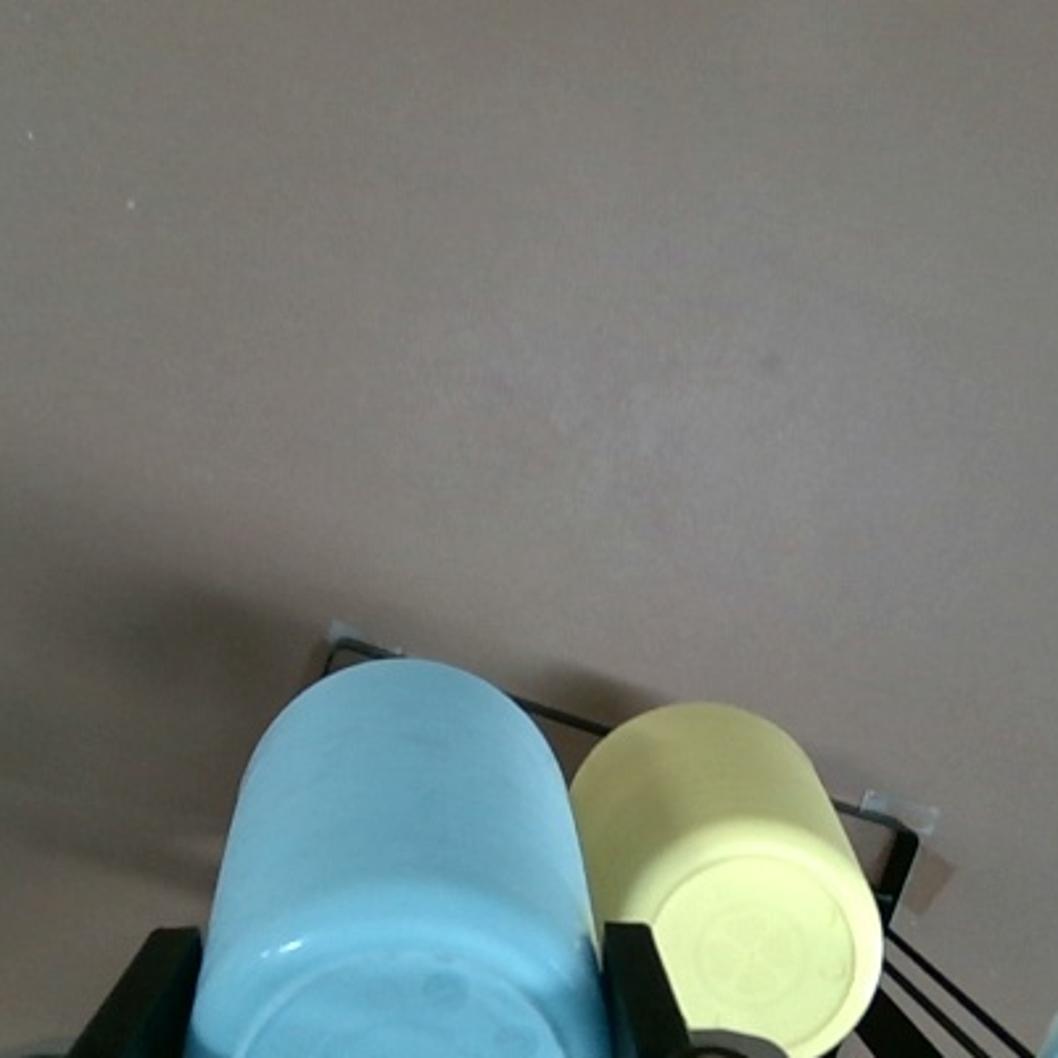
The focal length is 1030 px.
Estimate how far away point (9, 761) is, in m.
0.36
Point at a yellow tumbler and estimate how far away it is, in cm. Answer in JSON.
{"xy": [708, 824], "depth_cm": 21.7}
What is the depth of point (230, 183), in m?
0.34
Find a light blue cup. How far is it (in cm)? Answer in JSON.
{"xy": [397, 1027], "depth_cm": 13.0}
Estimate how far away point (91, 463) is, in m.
0.35
